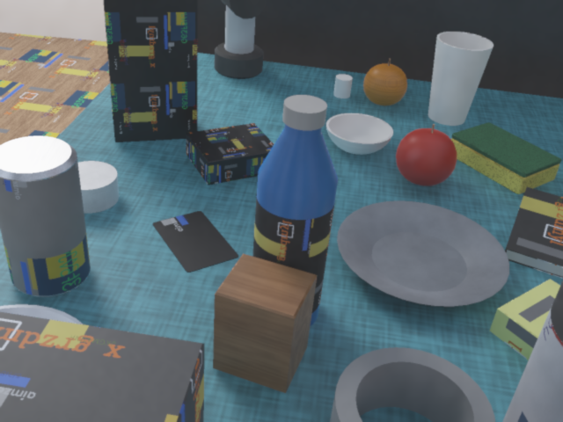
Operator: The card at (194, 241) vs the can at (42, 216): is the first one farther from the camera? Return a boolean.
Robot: True
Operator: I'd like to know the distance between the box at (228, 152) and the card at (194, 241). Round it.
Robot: 13cm
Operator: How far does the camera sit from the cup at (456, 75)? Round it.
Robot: 83cm
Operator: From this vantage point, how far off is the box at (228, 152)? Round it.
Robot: 70cm
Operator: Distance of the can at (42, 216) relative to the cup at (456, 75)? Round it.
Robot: 57cm
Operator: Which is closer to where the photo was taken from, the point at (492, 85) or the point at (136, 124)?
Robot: The point at (136, 124)
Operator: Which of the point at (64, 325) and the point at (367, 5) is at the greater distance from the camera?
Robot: The point at (367, 5)
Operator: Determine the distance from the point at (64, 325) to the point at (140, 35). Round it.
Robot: 49cm
